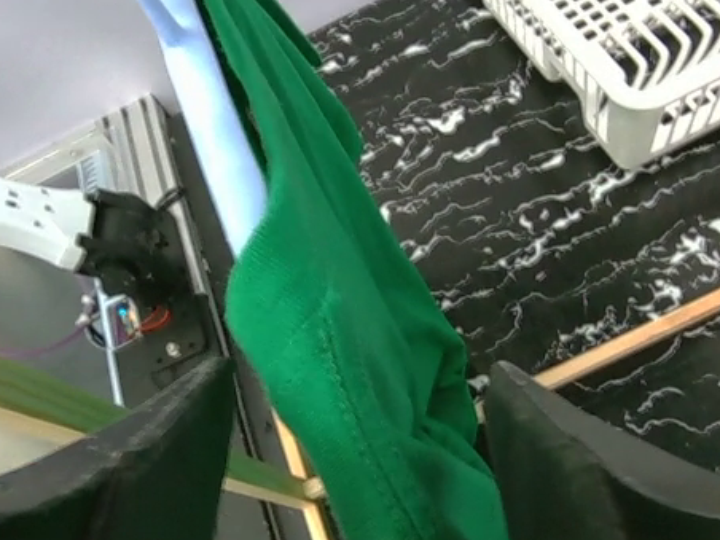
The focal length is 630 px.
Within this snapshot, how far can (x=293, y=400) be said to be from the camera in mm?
111

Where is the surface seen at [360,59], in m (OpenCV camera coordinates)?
(0.001, -0.266, 0.798)

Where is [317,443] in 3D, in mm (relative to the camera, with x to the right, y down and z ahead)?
(-7, 31, 109)

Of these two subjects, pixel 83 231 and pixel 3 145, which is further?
pixel 3 145

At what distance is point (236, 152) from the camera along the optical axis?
0.432 feet

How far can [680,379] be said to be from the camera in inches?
20.92

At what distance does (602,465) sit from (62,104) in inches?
35.72

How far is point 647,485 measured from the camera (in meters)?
0.073

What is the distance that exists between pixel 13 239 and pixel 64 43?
0.335m

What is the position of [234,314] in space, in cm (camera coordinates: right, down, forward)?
(-2.3, 0.8, 11.5)

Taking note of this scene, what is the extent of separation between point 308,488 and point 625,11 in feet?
2.005

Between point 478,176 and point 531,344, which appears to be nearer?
point 531,344

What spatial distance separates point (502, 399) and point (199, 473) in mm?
62

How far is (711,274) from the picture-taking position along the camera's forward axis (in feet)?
1.850

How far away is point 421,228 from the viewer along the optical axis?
66.7 cm

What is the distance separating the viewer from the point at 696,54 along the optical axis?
2.075ft

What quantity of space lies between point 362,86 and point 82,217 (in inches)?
14.63

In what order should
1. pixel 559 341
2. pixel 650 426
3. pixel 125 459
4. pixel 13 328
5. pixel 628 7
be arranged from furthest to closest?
1. pixel 13 328
2. pixel 628 7
3. pixel 559 341
4. pixel 650 426
5. pixel 125 459

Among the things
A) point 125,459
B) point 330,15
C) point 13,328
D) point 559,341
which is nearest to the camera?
point 125,459

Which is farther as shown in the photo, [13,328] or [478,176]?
[13,328]

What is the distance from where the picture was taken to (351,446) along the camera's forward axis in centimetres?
10.8

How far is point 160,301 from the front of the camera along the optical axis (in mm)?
685

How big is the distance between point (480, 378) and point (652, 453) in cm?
50.1
